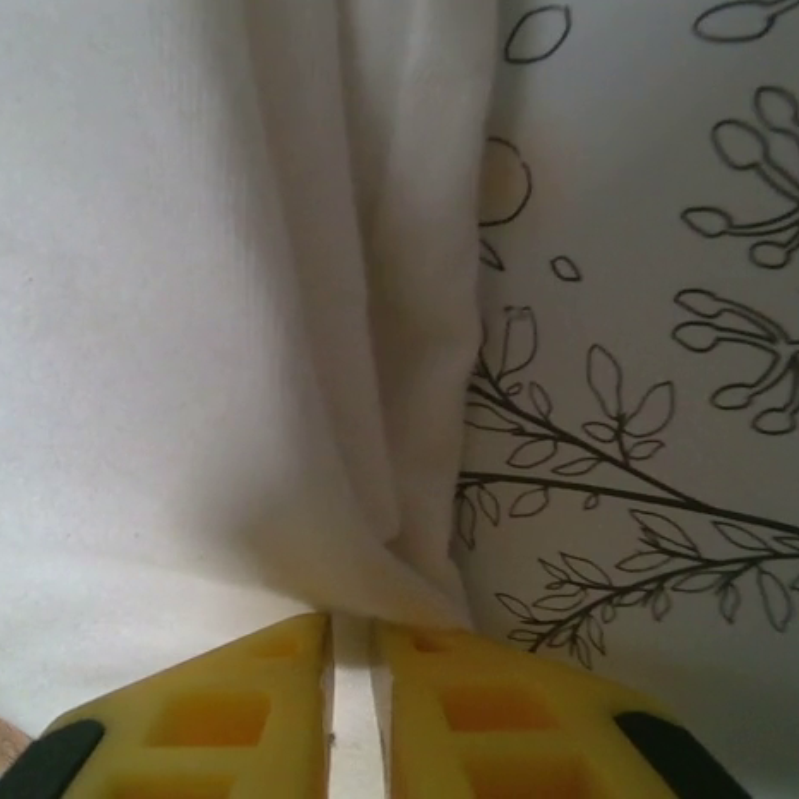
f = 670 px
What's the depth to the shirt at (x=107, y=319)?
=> About 89 mm
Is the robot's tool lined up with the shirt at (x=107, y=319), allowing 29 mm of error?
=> No
